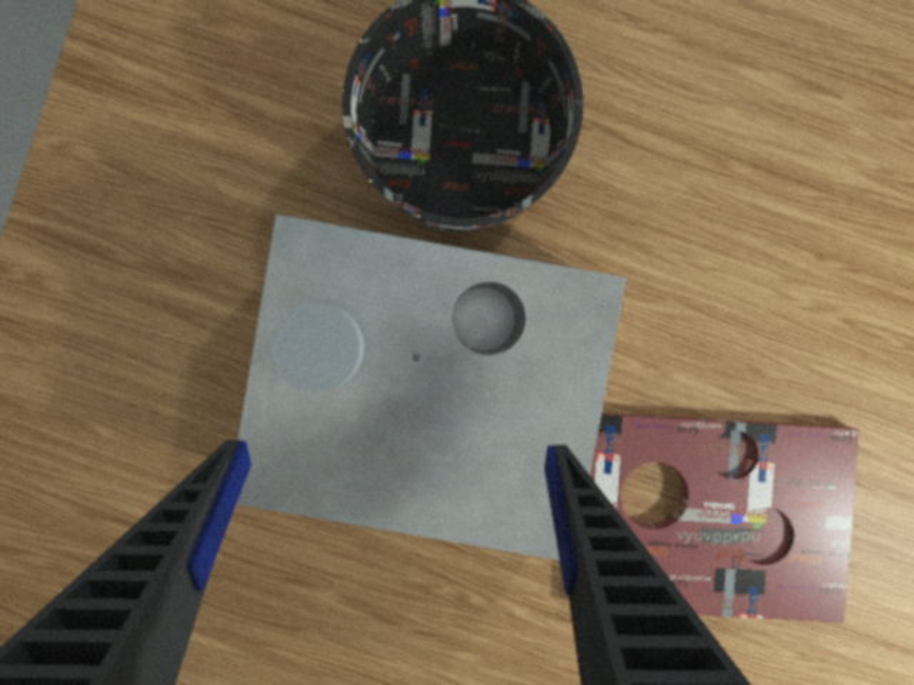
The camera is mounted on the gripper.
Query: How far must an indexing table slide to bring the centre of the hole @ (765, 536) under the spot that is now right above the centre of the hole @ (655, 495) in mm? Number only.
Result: 85
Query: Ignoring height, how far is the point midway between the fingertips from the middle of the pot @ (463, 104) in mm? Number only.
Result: 164
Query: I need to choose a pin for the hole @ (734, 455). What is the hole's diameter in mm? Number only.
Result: 36
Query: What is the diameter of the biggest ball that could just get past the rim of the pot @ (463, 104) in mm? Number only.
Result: 139
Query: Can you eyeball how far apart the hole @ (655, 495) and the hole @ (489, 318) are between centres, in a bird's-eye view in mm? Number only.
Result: 178
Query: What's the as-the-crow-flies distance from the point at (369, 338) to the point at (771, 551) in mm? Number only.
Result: 333
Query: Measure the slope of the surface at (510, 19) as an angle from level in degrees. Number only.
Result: 86
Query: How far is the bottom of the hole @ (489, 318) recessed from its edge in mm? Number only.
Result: 68
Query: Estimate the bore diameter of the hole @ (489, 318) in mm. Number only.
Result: 45
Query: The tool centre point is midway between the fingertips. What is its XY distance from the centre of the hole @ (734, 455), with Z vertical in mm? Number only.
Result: 225
